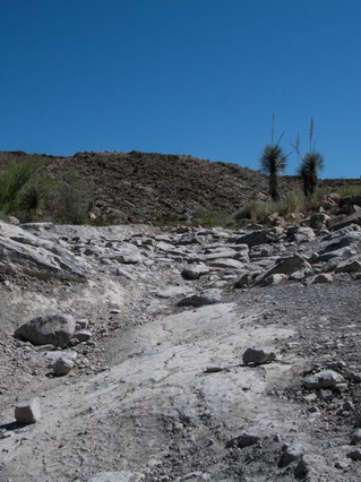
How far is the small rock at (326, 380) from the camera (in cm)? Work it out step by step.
Edges: (302, 381), (345, 379)
Real size ≈ 19.7 cm
Apparent size = sqrt((345 - 302)^2 + (381 - 379)^2) = 43 px
Focal length ≈ 650 px
Distance from the camera = focal length * real size / apparent size = 650 * 19.7 / 43 = 297.8 cm
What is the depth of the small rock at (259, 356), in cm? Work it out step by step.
Edges: (241, 356), (276, 356)
Real size ≈ 19.2 cm
Apparent size = 276 - 241 = 35 px
Distance from the camera = focal length * real size / apparent size = 650 * 19.2 / 35 = 356.6 cm
